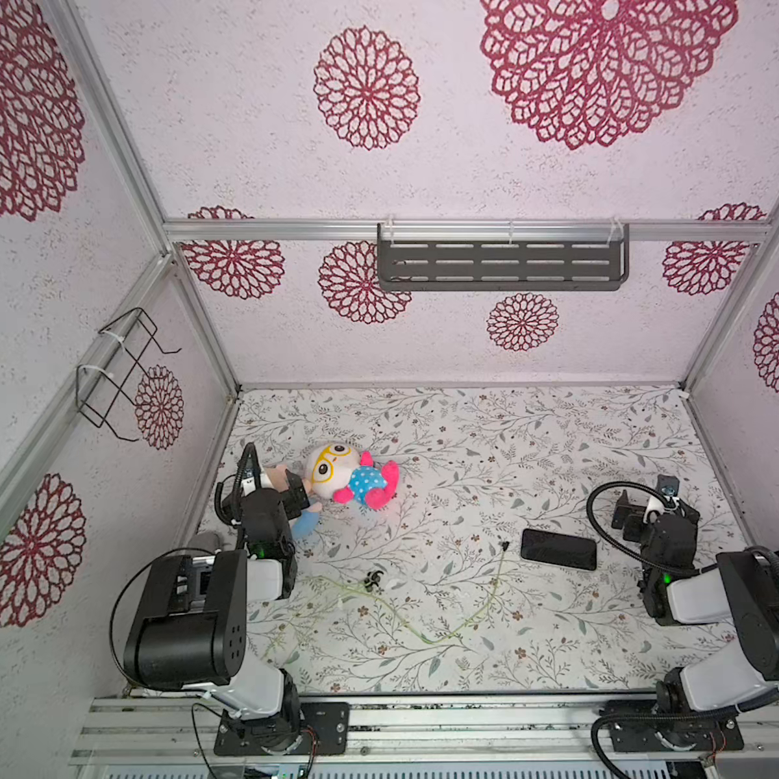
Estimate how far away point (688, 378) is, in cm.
125.7
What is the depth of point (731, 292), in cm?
106.2
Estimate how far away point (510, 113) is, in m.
0.81
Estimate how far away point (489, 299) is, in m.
1.10
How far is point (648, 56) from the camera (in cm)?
75.0
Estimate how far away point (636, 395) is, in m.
1.23
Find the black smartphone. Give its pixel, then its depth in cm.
(533, 541), 96.6 cm
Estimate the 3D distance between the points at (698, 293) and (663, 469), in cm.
40.3
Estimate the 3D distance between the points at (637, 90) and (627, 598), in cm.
86.8
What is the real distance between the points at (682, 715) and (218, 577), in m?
0.63
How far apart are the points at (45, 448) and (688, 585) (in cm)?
88.5
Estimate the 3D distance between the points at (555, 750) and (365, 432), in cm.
72.5
